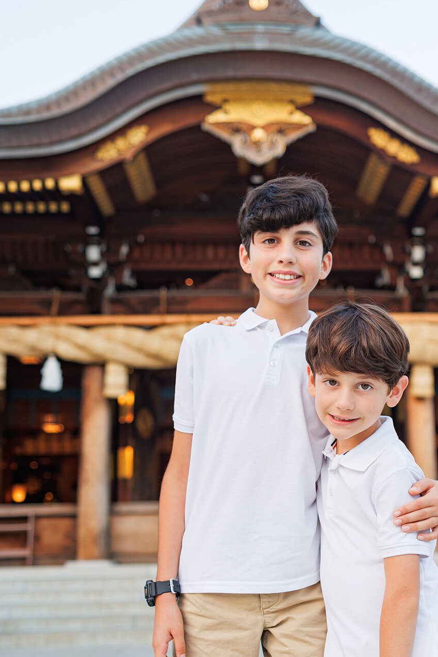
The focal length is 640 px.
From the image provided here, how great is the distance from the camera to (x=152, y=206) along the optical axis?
8.14 meters

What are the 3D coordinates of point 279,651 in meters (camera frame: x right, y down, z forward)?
(0.15, 0.80, 1.56)

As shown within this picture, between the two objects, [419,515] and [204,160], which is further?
[204,160]

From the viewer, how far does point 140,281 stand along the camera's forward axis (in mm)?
9038

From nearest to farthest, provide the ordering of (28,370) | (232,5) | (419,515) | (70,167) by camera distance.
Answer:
(419,515) < (70,167) < (232,5) < (28,370)

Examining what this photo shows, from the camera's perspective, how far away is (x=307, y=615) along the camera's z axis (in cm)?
156

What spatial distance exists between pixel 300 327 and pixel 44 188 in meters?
5.92

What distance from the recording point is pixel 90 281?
7.90 metres

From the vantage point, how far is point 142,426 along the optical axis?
10.2 m

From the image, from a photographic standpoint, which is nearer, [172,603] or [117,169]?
[172,603]

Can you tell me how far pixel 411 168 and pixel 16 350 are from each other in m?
4.83

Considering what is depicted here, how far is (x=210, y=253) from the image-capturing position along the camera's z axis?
8.32 metres

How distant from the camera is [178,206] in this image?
26.9ft

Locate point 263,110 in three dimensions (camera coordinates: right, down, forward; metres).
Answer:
(0.48, -2.32, 6.84)

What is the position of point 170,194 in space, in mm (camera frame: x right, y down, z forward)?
(-609, -1678, 8069)

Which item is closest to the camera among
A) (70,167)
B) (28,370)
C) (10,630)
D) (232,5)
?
(10,630)

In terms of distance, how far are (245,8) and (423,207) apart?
3526 mm

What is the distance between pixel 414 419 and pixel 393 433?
6.14 meters

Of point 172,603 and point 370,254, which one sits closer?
point 172,603

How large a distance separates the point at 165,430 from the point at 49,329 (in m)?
4.48

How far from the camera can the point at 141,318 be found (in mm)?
7280

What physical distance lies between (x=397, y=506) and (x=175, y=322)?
5.90 meters

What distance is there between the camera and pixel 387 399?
1.56 m
